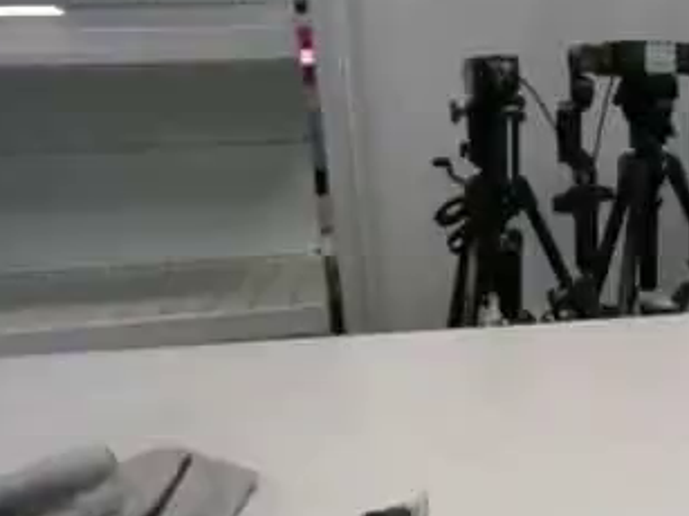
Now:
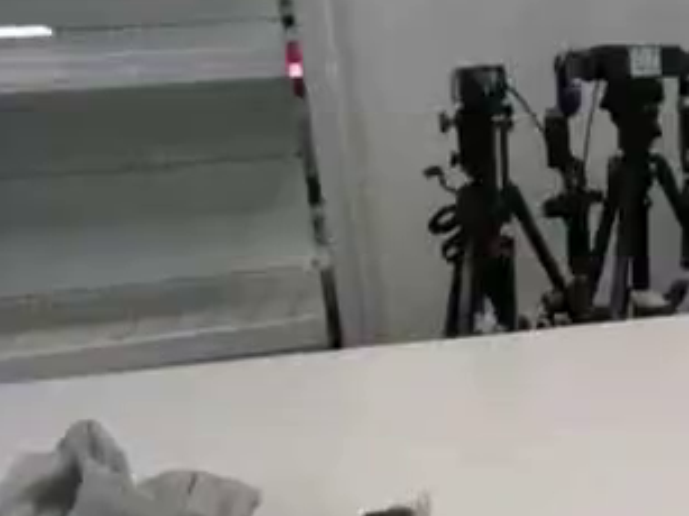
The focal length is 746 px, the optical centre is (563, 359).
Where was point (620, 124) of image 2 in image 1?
[633, 121]
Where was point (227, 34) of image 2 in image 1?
[239, 16]
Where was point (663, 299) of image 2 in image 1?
[670, 300]
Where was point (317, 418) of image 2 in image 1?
[316, 404]
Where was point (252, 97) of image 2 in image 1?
[261, 78]
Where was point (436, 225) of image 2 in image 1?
[443, 216]
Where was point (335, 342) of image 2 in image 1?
[337, 329]
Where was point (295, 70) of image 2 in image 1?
[306, 57]
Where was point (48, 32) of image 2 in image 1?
[60, 12]
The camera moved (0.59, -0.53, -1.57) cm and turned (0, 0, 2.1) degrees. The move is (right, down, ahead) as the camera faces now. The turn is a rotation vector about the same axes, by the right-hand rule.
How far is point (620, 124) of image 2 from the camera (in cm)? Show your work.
Same point in image 1: (633, 121)
Lens distortion: small
Without the rotation = (633, 121) rotated by (0, 0, -2.1) degrees = (624, 119)
Shift in y = 119 - 124 = -5 px, too small to triangulate
Depth by eye ~ 125.5 cm
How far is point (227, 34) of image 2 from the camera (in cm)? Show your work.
Same point in image 1: (239, 16)
Lens distortion: small
Without the rotation = (239, 16) rotated by (0, 0, -2.1) degrees = (227, 28)
Shift in y = 28 - 34 = -6 px, too small to triangulate
Depth by eye ~ 129.3 cm
